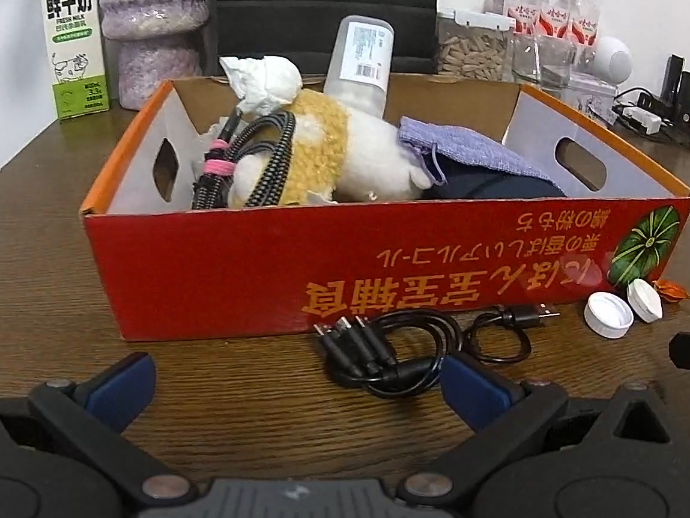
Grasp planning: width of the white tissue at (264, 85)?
approximately 4 cm
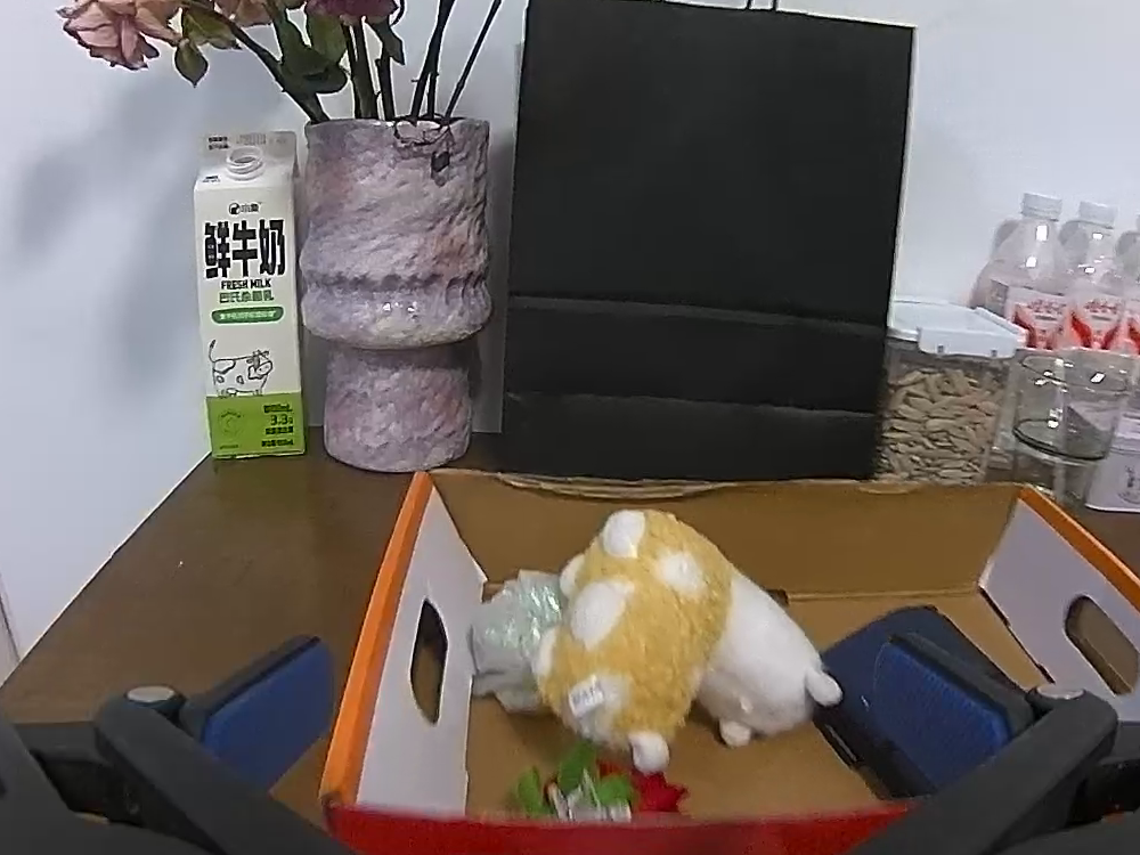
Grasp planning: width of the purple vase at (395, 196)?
approximately 13 cm
